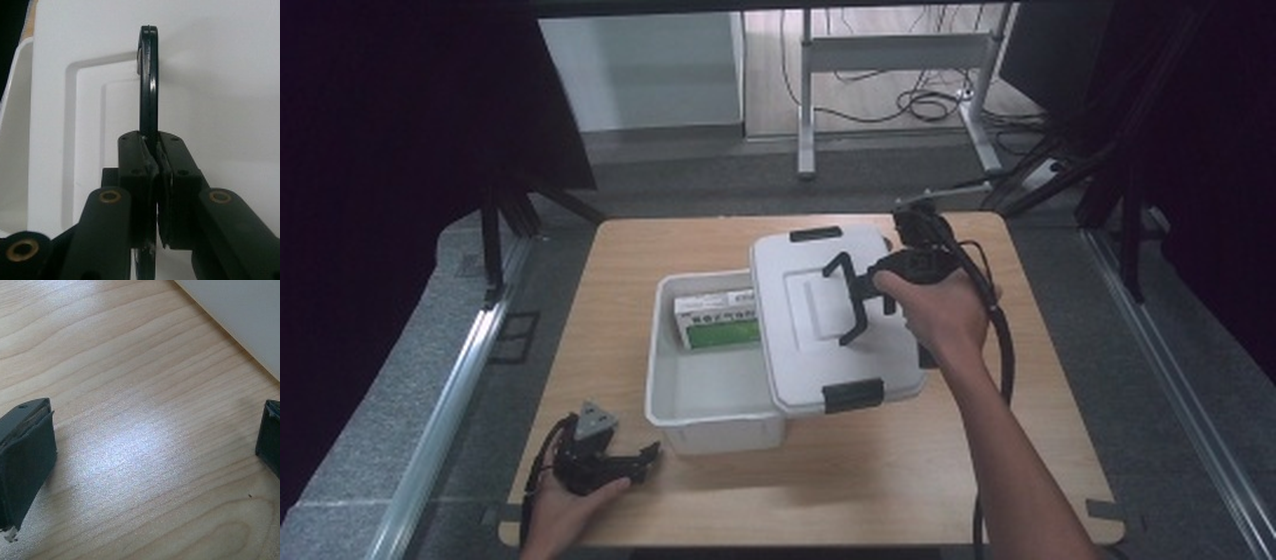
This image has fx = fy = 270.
Let me know the depth of the spot at x=65, y=131. Report lengths in cm.
Answer: 17.1 centimetres.
Work out how much farther the spot at x=12, y=26 lies from the camera than the spot at x=87, y=68 does. Report lengths in cm.
Answer: 106.7 centimetres.
Tell me how far into the scene the spot at x=100, y=85 sits, measured from the camera. Report lengths in cm.
Answer: 16.7 centimetres.
Given the spot at x=23, y=121 and the spot at x=136, y=197, return the one closer to the camera.
Answer: The spot at x=136, y=197.
I'd like the distance from the camera to the spot at x=20, y=3. Report lengths in cm.
Answer: 125.3 centimetres.
